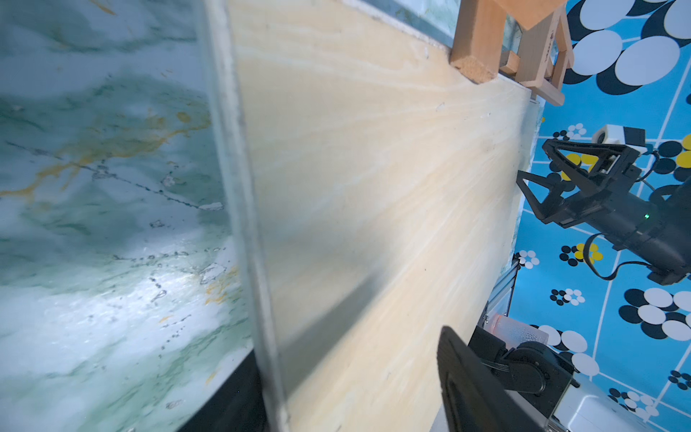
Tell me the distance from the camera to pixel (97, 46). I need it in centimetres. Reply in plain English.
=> Estimated at 9.1 centimetres.
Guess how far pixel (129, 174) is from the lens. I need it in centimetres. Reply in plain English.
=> It's 10.5 centimetres away.
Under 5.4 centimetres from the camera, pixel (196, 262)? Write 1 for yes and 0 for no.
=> 0
